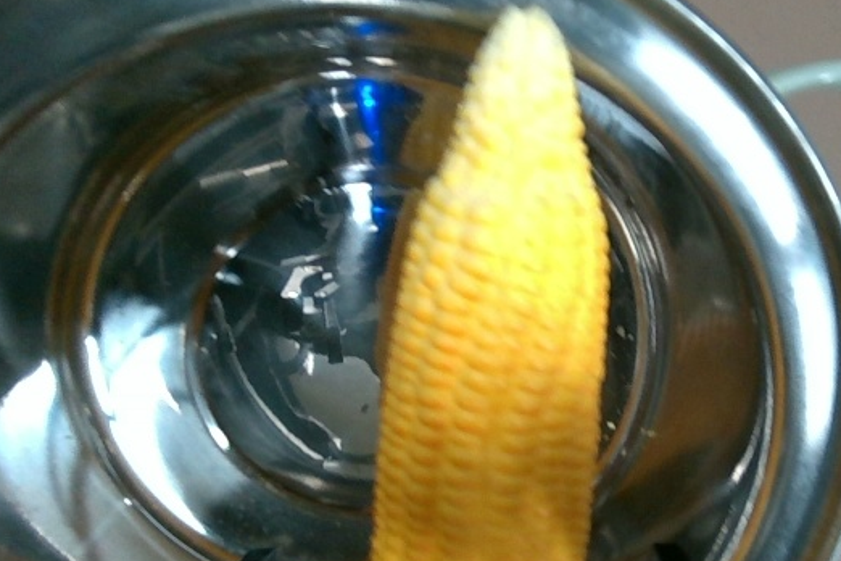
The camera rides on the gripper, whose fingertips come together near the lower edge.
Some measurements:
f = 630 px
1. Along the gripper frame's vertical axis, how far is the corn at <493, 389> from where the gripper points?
0.048 meters up
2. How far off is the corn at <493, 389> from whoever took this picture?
around 0.140 meters
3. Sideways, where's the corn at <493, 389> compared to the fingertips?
0.007 meters to the right
